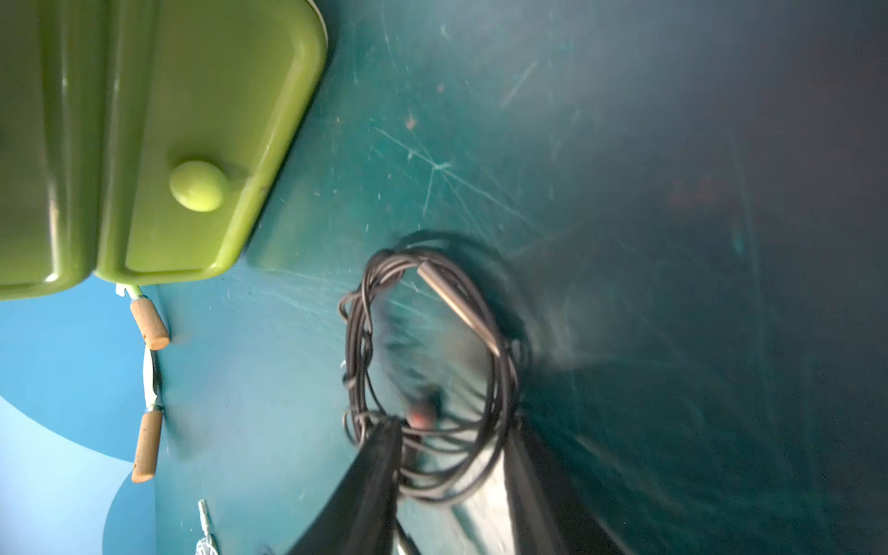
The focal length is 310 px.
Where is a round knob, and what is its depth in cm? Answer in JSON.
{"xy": [199, 181], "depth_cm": 15.7}
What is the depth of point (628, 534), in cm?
7.9
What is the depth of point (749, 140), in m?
0.063
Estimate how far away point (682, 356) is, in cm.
7.2
